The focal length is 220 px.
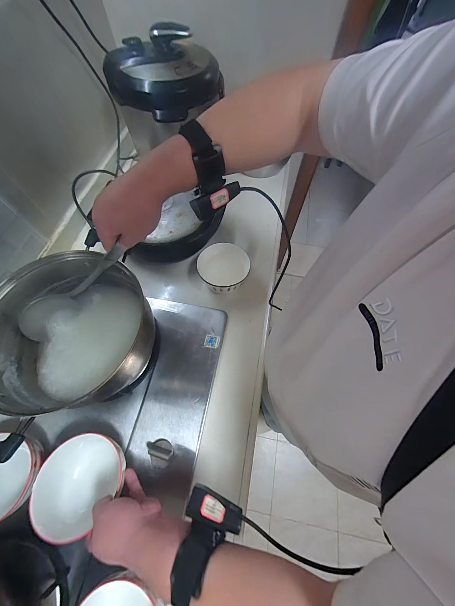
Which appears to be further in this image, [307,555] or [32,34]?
[307,555]

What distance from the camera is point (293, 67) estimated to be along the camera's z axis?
0.260m

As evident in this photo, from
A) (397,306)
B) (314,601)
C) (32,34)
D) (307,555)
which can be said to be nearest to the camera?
(397,306)

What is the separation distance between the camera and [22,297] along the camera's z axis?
0.382 m

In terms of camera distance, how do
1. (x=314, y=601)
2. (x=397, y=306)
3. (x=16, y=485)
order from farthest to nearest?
(x=16, y=485)
(x=314, y=601)
(x=397, y=306)

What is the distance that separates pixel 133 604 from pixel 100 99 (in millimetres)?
1097

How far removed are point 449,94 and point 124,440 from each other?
62.6cm

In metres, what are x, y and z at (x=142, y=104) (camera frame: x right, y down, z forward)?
(-0.188, -0.438, 0.504)

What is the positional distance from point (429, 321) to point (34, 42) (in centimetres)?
87.1

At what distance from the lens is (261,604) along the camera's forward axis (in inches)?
8.43

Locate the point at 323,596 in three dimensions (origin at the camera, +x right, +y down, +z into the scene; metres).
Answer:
(0.095, 0.291, 0.219)

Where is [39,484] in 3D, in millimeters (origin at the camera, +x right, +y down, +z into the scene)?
(-273, 265, 327)

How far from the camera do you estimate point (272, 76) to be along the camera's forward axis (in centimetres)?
25.0

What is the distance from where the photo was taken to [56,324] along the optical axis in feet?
1.450

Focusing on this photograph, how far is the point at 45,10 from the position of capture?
17.73 inches

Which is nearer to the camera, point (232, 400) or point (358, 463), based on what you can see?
point (358, 463)

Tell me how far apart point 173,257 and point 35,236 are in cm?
31.9

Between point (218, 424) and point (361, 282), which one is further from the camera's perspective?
point (218, 424)

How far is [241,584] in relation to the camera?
0.228m

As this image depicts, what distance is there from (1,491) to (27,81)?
86.1 centimetres

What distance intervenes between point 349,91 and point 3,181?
631mm

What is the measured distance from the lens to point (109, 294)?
0.460 m

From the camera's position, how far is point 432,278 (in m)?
0.169
